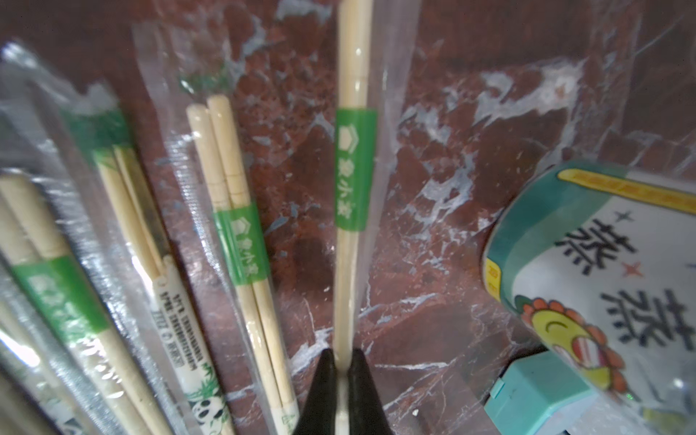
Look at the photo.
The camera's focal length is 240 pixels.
**From where the camera stands, is point (235, 293) or point (108, 131) closer?**
point (108, 131)

**Which one is less deep in the scene, point (425, 335) or the white-and-teal printed tub @ (603, 263)?**
the white-and-teal printed tub @ (603, 263)

**Is point (598, 86) nearer to the point the photo was taken from than point (360, 117)?**
no

**Say the depth of point (174, 391). (Unit: centimetres)**
10.1 cm

**Would point (380, 276) be more than 20 cm from the camera in this shot?**
no

